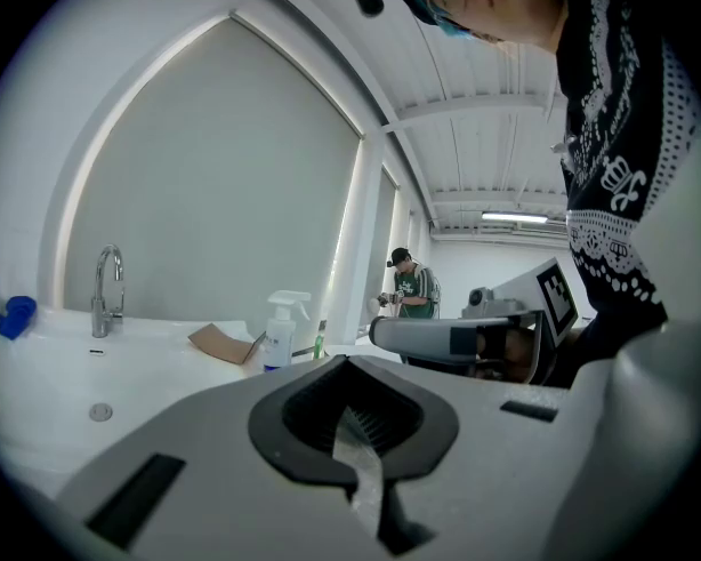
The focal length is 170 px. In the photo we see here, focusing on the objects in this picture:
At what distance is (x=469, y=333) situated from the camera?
0.094 meters

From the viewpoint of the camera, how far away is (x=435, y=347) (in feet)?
0.335

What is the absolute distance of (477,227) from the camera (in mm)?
3327

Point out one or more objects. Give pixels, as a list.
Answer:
- faucet [99, 318]

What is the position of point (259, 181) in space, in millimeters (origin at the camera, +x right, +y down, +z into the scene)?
(-494, -542, 790)

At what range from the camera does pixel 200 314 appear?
637 millimetres

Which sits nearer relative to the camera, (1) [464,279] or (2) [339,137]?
(2) [339,137]

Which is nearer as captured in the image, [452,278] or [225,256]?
[225,256]

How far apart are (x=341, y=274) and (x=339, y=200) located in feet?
2.105

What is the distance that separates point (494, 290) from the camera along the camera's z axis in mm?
155

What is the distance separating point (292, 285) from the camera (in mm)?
1105

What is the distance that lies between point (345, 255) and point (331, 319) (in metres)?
0.550

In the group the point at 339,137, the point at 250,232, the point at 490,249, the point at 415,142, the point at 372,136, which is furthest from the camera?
the point at 490,249

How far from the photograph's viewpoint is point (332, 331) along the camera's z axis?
139.1 centimetres

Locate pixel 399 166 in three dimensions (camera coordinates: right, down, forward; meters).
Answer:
(0.654, -1.520, 1.992)

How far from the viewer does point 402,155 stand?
6.730ft

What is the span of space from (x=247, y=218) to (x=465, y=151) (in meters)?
2.738

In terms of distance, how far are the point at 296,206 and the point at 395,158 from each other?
1664mm
